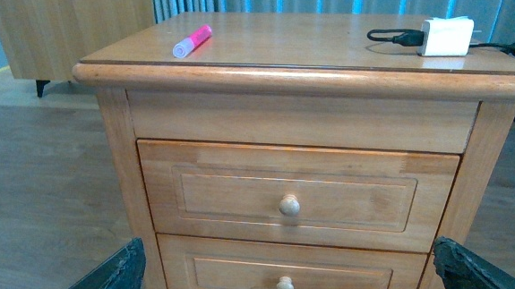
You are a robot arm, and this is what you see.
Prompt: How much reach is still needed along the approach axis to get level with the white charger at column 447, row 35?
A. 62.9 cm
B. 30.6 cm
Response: B

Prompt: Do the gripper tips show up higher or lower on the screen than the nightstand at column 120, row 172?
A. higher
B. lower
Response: B

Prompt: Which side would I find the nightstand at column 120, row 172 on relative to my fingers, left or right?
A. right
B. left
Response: B

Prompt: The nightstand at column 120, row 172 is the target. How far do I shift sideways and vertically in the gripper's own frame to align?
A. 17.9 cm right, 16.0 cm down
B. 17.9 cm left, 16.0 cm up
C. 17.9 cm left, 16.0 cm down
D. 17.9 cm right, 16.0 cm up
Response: C

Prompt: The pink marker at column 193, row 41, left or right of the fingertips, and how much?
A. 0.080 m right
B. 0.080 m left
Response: B

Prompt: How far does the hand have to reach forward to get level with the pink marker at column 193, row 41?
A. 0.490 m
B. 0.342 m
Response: B

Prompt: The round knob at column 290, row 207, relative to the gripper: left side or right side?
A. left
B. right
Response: B

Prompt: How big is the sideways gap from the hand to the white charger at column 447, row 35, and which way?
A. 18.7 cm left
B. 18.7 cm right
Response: B

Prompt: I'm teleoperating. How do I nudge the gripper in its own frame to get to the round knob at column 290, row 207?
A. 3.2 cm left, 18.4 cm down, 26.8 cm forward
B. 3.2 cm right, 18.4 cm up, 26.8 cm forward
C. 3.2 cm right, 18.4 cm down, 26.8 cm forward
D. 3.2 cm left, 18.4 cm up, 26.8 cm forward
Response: C

